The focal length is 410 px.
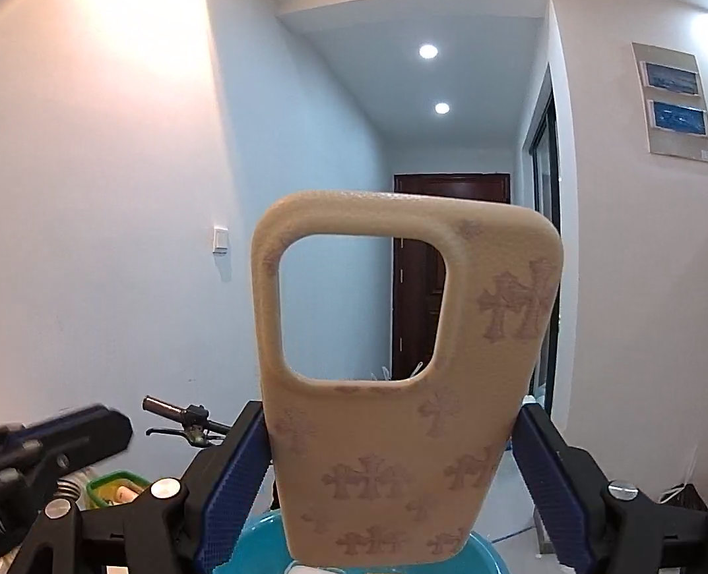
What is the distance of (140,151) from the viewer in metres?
0.994

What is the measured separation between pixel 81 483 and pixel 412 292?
3.734 meters

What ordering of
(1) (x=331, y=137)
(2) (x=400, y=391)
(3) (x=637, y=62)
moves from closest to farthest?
(2) (x=400, y=391)
(3) (x=637, y=62)
(1) (x=331, y=137)

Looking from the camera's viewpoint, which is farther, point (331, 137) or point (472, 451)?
point (331, 137)

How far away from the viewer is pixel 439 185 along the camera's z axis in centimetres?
398.3

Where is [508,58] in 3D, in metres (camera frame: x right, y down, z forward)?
(0.873, -1.361, 1.986)

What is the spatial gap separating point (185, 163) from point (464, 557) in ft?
4.163

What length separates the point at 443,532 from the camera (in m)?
0.125

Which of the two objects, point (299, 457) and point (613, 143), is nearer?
point (299, 457)

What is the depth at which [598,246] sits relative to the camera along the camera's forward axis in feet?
4.069

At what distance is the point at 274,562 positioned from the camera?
43.6 cm

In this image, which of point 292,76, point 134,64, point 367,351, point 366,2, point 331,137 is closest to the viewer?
point 134,64

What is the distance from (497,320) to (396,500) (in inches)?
2.64

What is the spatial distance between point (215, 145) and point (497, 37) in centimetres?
156.3

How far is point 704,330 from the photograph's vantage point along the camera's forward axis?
1.098 meters

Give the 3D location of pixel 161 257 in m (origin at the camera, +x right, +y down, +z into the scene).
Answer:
(-0.578, -0.092, 1.121)

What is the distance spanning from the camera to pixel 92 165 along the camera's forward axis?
0.833 metres

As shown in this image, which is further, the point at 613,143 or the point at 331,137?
the point at 331,137

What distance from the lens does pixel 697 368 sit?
3.636 feet

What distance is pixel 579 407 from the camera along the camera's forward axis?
1.268m

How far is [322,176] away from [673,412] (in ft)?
6.988

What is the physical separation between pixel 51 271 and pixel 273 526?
0.741 metres

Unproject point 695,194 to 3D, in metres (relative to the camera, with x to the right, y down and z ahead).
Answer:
(1.271, -0.368, 1.095)
